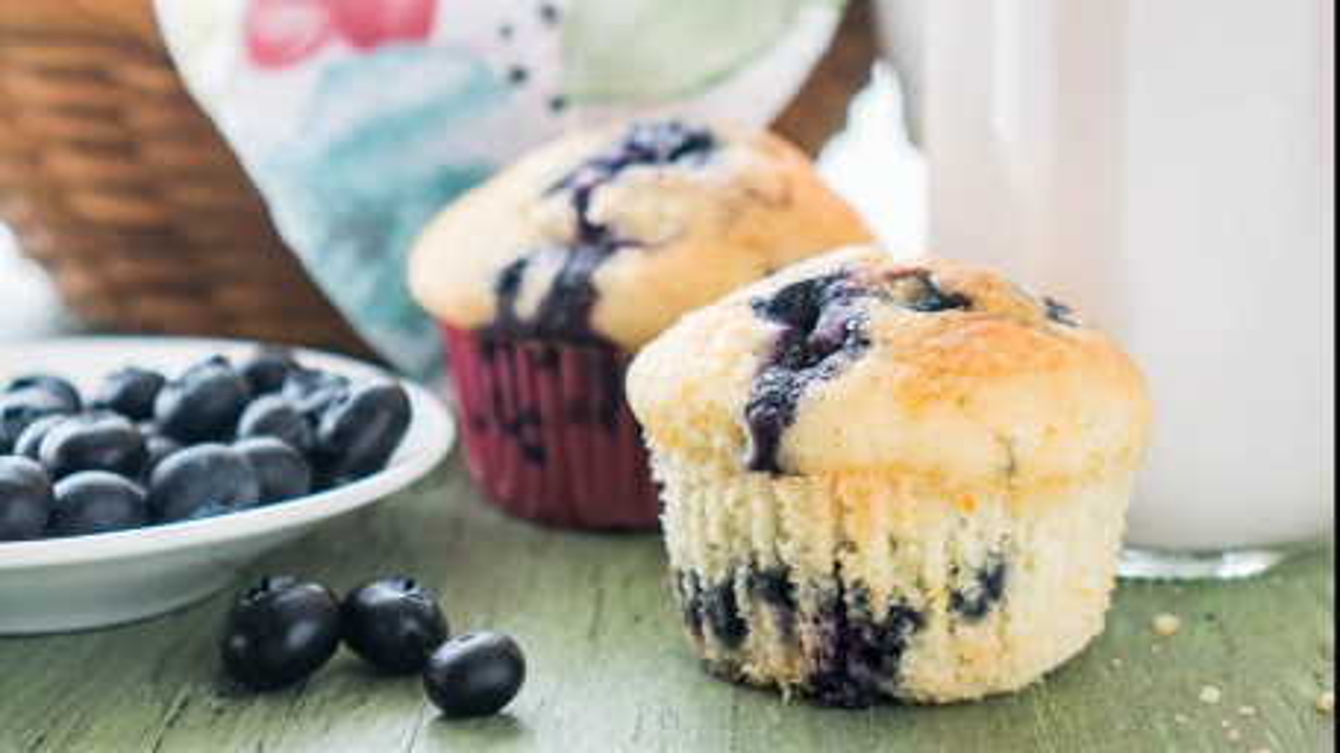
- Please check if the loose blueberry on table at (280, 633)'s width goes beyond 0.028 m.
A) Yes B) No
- B
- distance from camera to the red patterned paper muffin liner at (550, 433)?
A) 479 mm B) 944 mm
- A
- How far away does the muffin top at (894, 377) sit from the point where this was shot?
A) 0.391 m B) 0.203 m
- A
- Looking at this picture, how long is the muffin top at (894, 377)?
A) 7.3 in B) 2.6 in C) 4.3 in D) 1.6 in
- B
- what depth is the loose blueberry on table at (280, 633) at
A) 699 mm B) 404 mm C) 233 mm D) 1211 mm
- B
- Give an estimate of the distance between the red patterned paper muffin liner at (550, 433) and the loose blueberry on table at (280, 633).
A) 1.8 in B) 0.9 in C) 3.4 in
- C
